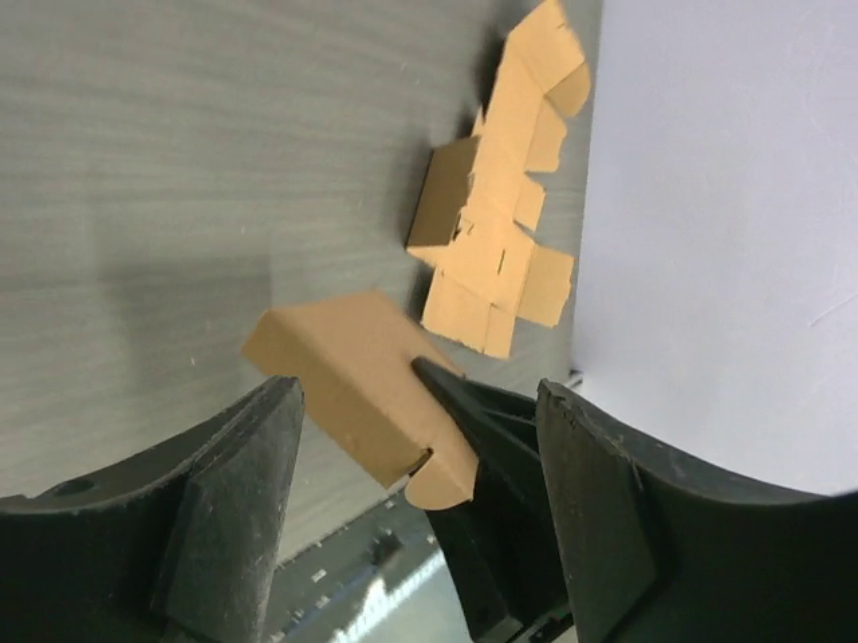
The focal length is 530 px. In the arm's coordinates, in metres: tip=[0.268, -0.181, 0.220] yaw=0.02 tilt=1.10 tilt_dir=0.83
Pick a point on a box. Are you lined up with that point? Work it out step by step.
Box: at (350, 347)
Going straight down, the gripper lands at: (99, 318)
Error right in the image ≈ 0.046 m
Error up in the image ≈ -0.006 m
Image right, in the arm's axes = (cos(yaw), sin(yaw)) = (cos(0.02), sin(0.02)) = (1.000, 0.020)
Image up, in the arm's axes = (-sin(yaw), cos(yaw)) = (-0.020, 1.000)
Move = error right × image right + error up × image up = 0.046 × (1.000, 0.020) + (-0.006) × (-0.020, 1.000) = (0.046, -0.005) m
New position = tip + move = (0.268, -0.181) + (0.046, -0.005) = (0.314, -0.186) m
Distance to move = √(0.046² + (-0.005)²) = 0.046 m
Lined up (within 0.02 m)? 0.046 ≥ 0.02, so no
